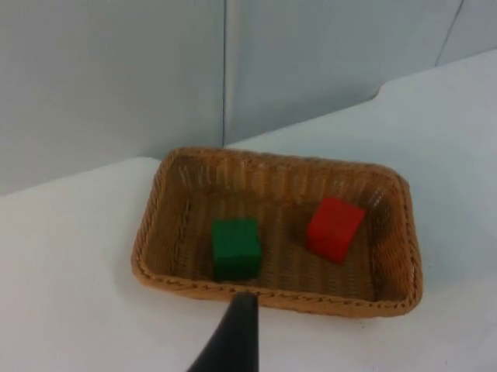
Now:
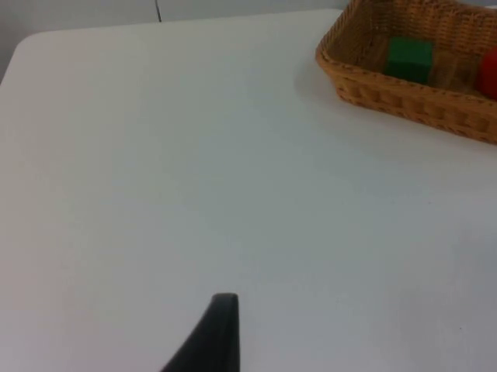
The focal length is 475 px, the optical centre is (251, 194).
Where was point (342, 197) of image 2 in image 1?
out of view
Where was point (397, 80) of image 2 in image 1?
[231, 289]
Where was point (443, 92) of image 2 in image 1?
[281, 294]
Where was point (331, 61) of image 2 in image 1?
[153, 277]
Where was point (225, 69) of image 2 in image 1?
[20, 279]
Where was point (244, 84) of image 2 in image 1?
[49, 299]
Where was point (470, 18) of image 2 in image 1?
[285, 169]
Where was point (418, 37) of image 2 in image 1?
[237, 190]
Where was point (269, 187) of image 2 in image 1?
out of view
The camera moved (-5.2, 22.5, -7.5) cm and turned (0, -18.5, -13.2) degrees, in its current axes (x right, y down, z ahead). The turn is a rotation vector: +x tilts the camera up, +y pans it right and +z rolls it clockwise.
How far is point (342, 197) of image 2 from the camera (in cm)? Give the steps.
In image 1: out of view, so can't triangulate
Depth ≈ 50.3 cm
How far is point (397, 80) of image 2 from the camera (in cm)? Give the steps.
In image 1: (231, 289)
Lens distortion: small
With the camera's turn undone = (231, 289) rotated by (0, 18.5, 13.2) degrees = (364, 303)
Parallax in y = 303 − 80 = 223 px
Pixels from centre = 303 − 194 = 109 px
Depth = (focal length × move down − pixels from centre × move ahead) / parallax = (475 × 22.5 − 109 × (-7.5)) / 223 = (10687.5 − (-817.5)) / 223 = 11505 / 223 = 51.6 cm
